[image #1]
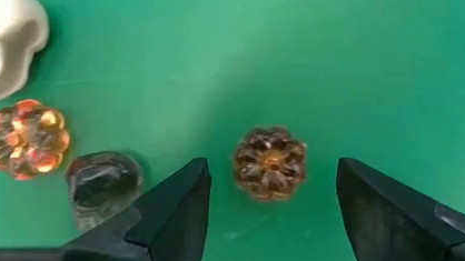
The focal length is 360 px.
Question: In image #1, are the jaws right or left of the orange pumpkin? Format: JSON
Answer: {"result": "right"}

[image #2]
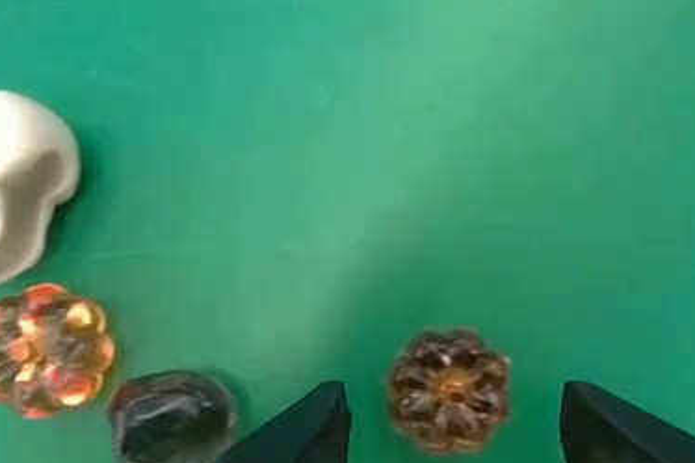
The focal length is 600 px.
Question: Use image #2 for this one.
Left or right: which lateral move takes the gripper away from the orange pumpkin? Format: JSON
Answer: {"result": "right"}

